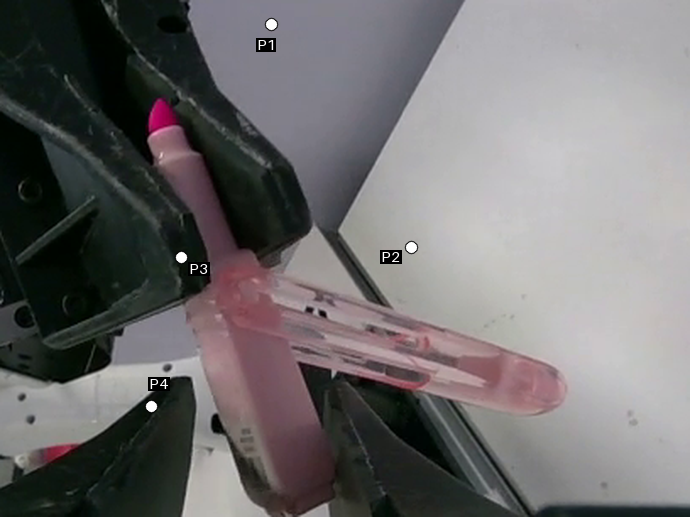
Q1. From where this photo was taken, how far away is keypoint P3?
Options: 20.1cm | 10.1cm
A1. 10.1cm

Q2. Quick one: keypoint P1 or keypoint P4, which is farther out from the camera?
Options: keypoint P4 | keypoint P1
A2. keypoint P1

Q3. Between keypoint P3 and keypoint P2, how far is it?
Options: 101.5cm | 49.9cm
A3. 49.9cm

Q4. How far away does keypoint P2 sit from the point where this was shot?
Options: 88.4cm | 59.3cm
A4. 59.3cm

